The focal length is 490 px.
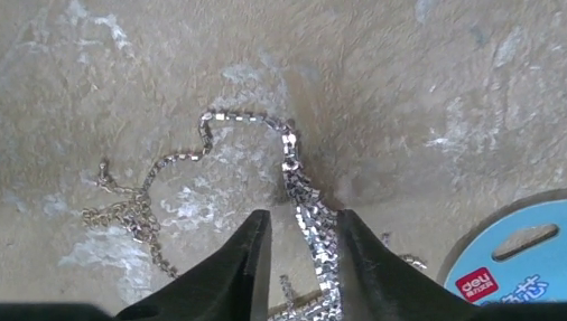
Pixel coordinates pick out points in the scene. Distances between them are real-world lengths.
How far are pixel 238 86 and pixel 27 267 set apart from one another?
0.351 ft

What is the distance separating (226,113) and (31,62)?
0.060 meters

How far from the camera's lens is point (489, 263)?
0.518 ft

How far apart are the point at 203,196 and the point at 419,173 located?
70 mm

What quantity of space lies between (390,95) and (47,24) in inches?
3.98

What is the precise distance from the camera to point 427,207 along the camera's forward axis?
155 mm

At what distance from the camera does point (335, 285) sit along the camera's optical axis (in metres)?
0.169

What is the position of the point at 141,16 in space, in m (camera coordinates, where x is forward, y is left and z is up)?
(0.140, 0.040, 0.041)

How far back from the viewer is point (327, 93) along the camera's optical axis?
0.143 m

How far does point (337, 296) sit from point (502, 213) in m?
0.063

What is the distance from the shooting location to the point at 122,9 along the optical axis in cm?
13.9

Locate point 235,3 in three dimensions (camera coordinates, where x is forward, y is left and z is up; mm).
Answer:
(136, 13, 43)

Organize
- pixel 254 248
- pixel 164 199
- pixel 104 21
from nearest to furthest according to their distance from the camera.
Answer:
pixel 254 248, pixel 104 21, pixel 164 199

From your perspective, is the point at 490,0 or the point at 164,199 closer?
the point at 490,0

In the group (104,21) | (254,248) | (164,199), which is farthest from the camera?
(164,199)

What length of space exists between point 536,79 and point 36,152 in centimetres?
15.5

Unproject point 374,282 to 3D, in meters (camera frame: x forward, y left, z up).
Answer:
(0.088, -0.017, -0.022)

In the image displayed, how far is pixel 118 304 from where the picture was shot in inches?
7.25

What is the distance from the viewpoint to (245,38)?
0.139 metres

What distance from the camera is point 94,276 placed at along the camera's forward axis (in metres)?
0.179

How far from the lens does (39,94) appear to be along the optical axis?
0.500 feet

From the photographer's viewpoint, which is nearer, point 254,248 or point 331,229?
point 254,248

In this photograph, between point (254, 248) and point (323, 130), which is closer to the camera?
point (254, 248)
